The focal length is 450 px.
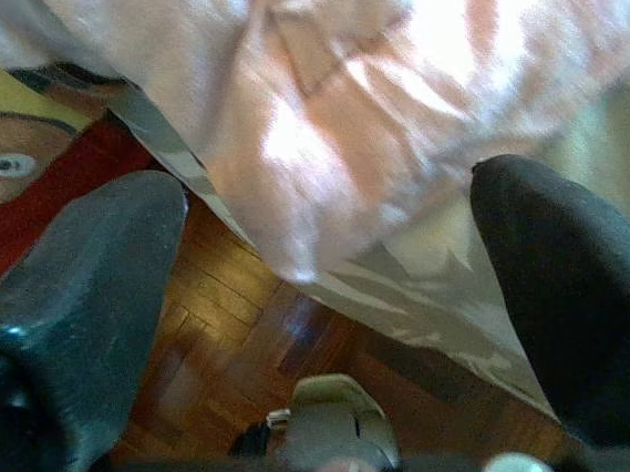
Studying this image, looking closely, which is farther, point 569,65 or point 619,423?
point 569,65

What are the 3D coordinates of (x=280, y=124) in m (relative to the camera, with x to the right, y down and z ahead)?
(-0.008, -0.024, 0.095)

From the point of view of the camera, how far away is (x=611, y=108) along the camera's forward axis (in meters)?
0.10

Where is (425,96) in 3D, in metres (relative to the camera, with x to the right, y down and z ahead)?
(0.022, -0.028, 0.089)

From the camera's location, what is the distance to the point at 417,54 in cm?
8.8

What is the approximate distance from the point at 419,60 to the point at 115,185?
0.214ft

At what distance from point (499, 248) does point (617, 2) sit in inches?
2.07

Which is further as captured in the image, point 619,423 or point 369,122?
point 369,122

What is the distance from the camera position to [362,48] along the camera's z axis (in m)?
0.09

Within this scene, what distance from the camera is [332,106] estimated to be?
95mm

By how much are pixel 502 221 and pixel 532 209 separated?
0.01 m

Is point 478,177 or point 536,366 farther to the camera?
point 478,177

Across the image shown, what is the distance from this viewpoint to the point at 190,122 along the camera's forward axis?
0.10m

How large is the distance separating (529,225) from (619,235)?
1.5 centimetres

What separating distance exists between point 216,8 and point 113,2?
2.1 cm

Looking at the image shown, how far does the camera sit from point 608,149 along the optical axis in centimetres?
10.7

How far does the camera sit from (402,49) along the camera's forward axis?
8.9cm

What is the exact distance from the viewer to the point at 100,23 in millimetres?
91

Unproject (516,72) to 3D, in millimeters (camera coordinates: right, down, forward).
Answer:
(41, -33, 89)

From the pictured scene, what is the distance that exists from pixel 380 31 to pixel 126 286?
68mm

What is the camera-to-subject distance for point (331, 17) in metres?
0.09
